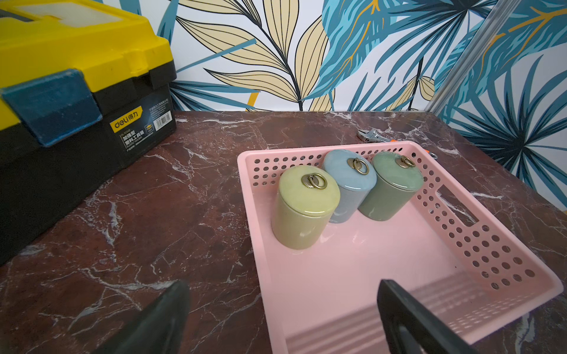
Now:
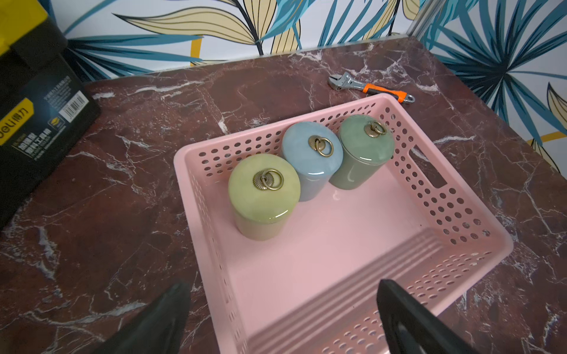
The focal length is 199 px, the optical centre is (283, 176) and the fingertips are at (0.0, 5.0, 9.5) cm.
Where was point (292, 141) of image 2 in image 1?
[332, 162]
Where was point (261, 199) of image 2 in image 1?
[307, 193]
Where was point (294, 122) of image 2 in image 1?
[333, 149]
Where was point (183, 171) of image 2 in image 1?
[244, 167]
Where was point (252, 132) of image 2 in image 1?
[299, 150]
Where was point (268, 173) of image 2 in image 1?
[314, 175]
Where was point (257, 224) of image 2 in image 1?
[301, 218]
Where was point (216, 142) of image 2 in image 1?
[270, 152]
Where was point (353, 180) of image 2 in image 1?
[383, 210]
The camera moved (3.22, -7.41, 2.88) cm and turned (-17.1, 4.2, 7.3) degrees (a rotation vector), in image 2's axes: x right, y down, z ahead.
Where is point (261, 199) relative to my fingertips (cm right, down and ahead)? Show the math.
Match in image 1: (307, 193)
Lens distortion: small
With the camera's turn undone = (307, 193) rotated by (17.1, -4.2, -7.3) degrees = (291, 131)
Disparity in y = 131 - 199 = -68 px
Pixels from centre = 131 - 176 = -45 px
Depth = (focal length × move down - pixels from centre × move ahead) / disparity = (199 × (-7.41) - (-45) × 2.88) / (-68) = (-1474.59 - (-129.6)) / (-68) = -1344.99 / (-68) = 19.8 cm
Right of the camera = (x - centre x) × depth / focal length = (261 - 283) × 19.8 / 199 = -2.2 cm
Down from the camera = (y - centre y) × depth / focal length = (199 - 176) × 19.8 / 199 = 2.3 cm
Offset = (right, down, depth) - fingertips = (-2.2, 2.3, 19.8) - (0.0, 5.0, 9.5) = (-2.2, -2.7, 10.3) cm
Would closing now pinch that exact spot? no
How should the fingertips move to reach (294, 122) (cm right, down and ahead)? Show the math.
Match in image 1: (333, 149)
Lens distortion: small
With the camera's turn undone = (333, 149) rotated by (17.1, -4.2, -7.3) degrees = (314, 79)
Disparity in y = 79 - 122 = -43 px
Pixels from centre = 79 - 176 = -97 px
Depth = (focal length × move down - pixels from centre × move ahead) / disparity = (199 × (-7.41) - (-97) × 2.88) / (-43) = (-1474.59 - (-279.36)) / (-43) = -1195.23 / (-43) = 27.8 cm
Right of the camera ≈ 1.6 cm
Down from the camera ≈ -7.0 cm
Offset = (right, down, depth) - fingertips = (1.6, -7.0, 27.8) - (0.0, 5.0, 9.5) = (1.6, -12.0, 18.3) cm
Would closing now pinch that exact spot? no
